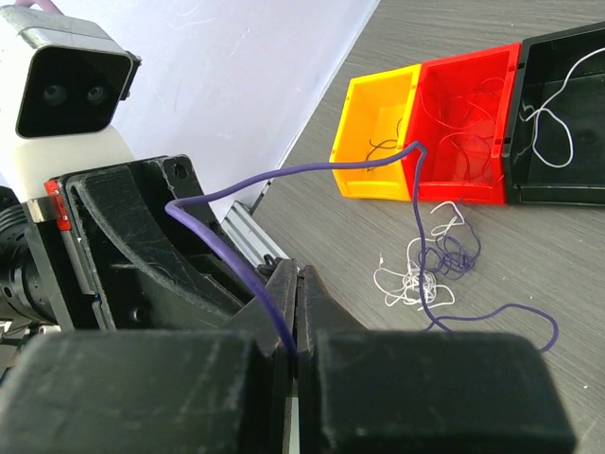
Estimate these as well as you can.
Prompt: Which is further into the scene, the point at column 332, row 277 or the point at column 557, row 205?
Response: The point at column 332, row 277

Prompt: Which is further into the scene, the point at column 124, row 225 or the point at column 172, row 157?
Response: The point at column 172, row 157

Prompt: How much distance lies between the point at column 585, row 90 and the point at column 172, row 157, point to point?
Response: 474 millimeters

Prompt: At what distance from the camera does the point at column 554, row 148 appear?
Response: 426 millimeters

